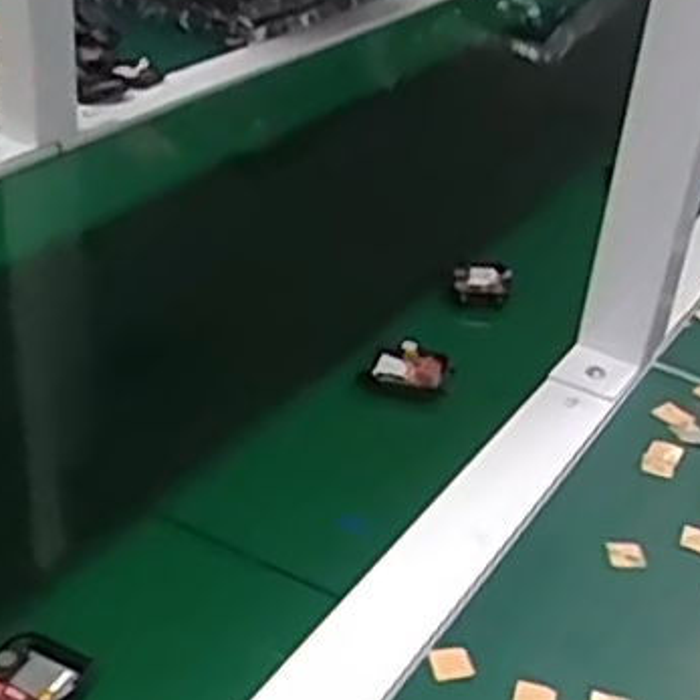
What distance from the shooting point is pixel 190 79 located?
3.264 feet

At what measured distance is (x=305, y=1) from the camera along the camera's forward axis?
1209mm

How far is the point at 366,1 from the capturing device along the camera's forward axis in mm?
1312

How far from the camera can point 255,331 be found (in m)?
0.835

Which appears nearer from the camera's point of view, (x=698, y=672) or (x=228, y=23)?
(x=698, y=672)

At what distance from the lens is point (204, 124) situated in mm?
1238

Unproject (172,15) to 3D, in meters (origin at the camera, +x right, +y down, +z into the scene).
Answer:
(-0.172, -0.325, 1.157)

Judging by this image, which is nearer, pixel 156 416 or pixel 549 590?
pixel 549 590

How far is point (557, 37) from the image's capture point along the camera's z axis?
78.14 inches

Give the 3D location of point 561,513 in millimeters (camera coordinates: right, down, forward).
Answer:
(98, 76, 542)

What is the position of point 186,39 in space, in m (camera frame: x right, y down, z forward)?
(-0.160, -0.305, 1.170)

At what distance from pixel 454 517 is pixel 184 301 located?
1.017 ft

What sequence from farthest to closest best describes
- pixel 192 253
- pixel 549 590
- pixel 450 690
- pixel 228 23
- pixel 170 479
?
1. pixel 228 23
2. pixel 170 479
3. pixel 192 253
4. pixel 549 590
5. pixel 450 690

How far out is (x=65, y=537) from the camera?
0.980 m

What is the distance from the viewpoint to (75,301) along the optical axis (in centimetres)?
86.5

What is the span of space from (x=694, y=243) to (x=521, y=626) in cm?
41.0

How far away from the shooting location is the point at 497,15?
1761mm

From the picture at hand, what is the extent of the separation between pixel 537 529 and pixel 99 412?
1.538ft

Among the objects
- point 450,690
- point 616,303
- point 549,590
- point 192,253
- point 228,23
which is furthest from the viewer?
point 228,23

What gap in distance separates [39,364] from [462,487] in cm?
42.4

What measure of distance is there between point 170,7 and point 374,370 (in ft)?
2.119

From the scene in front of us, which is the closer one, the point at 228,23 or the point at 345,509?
the point at 345,509

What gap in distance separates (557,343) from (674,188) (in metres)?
0.259
